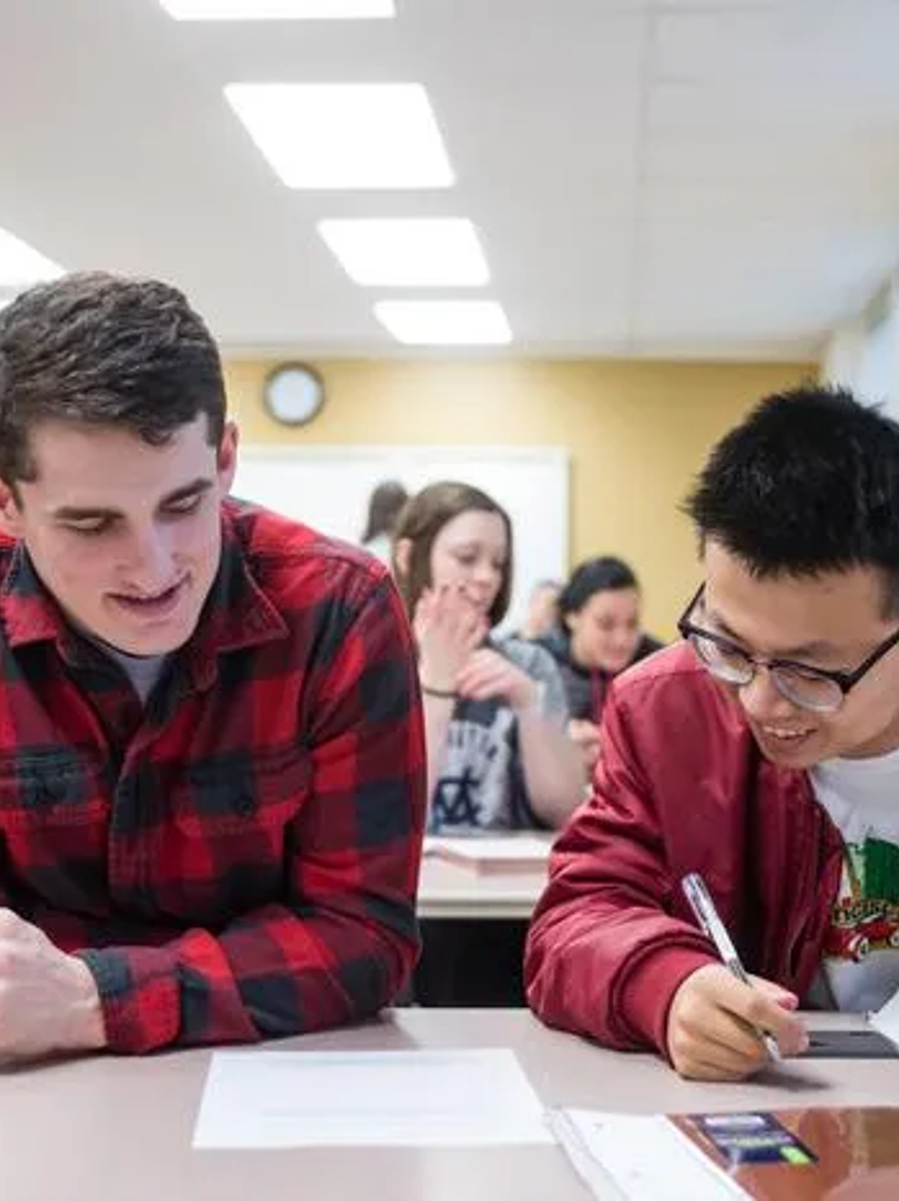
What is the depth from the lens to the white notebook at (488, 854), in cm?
259.6
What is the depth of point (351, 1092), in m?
1.146
